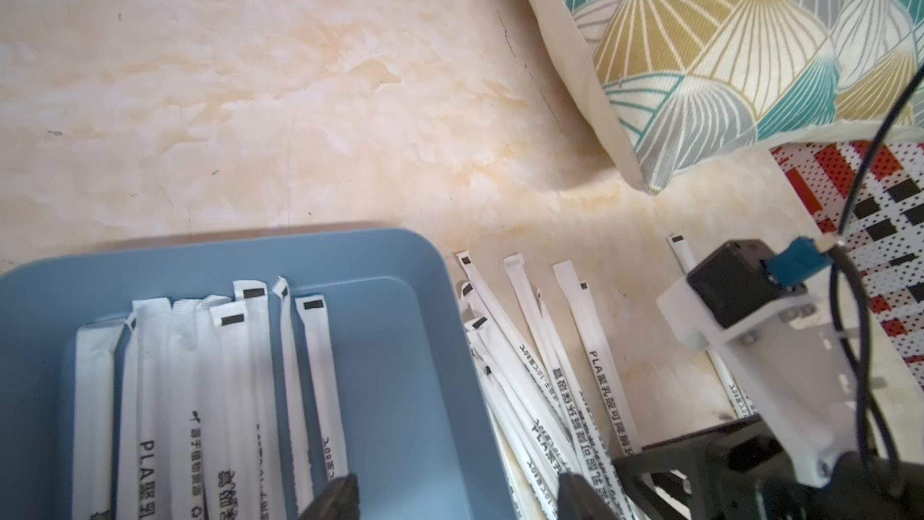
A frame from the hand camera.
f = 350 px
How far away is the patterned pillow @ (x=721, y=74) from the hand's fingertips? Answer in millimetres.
259 mm
